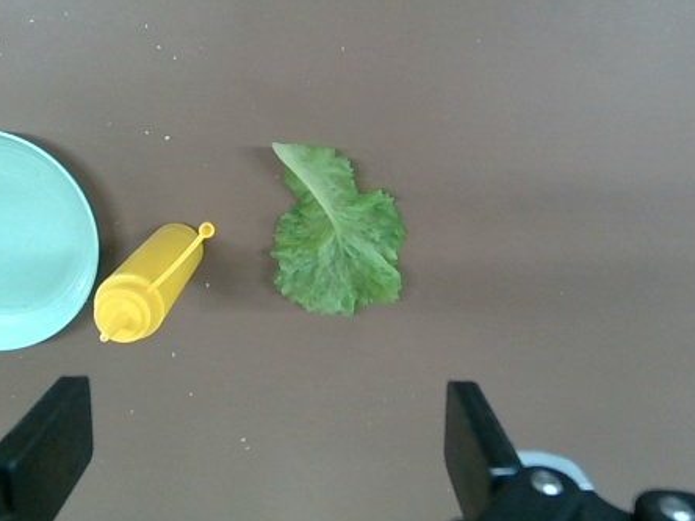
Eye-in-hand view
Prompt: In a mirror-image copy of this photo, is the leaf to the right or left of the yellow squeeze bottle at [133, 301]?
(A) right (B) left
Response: B

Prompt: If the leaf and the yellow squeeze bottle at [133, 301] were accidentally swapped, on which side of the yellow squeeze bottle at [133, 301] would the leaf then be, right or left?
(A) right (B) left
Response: B

